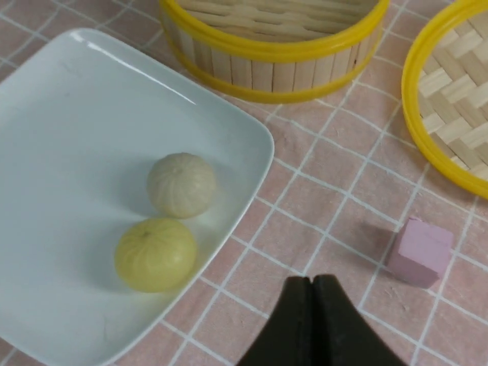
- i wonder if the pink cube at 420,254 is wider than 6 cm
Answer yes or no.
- no
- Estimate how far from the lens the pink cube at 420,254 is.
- 32.8 cm
